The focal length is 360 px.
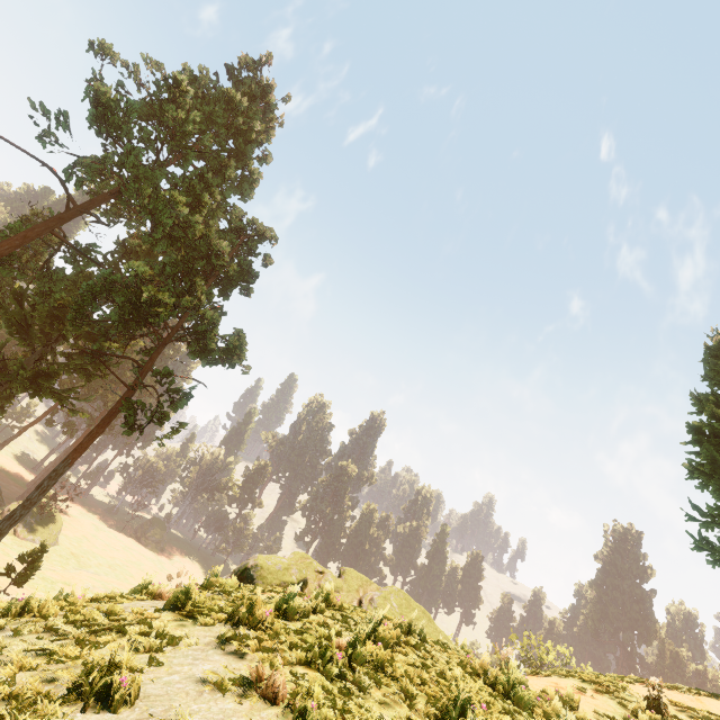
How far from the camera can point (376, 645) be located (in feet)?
18.2

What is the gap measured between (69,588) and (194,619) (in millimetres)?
40065

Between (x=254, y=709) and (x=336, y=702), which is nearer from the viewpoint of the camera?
(x=254, y=709)

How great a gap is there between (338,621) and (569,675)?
32.1ft

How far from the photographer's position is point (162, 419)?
21.9 metres

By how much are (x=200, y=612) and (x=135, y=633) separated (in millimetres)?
1236

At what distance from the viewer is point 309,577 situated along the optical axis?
39.8 feet

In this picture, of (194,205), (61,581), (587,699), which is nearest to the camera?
(587,699)

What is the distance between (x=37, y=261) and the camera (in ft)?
109

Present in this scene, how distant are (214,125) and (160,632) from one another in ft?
109

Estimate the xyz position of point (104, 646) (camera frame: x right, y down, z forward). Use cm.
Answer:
(-302, 338, 425)

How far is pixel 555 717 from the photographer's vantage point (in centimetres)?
657

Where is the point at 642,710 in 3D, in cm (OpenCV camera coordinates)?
(702, 870, 894)

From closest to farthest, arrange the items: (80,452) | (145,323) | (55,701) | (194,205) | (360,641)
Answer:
1. (55,701)
2. (360,641)
3. (80,452)
4. (145,323)
5. (194,205)

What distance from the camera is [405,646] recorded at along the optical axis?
6098 mm

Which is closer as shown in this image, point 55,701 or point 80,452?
point 55,701

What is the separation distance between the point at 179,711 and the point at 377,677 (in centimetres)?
243

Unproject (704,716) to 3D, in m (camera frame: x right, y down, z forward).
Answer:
(8.91, 9.20, 9.30)

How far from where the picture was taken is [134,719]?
285cm

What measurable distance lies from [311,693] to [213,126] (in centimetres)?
3466

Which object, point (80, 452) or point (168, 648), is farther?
point (80, 452)

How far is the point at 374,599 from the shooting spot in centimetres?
1182

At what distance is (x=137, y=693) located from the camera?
3164 millimetres
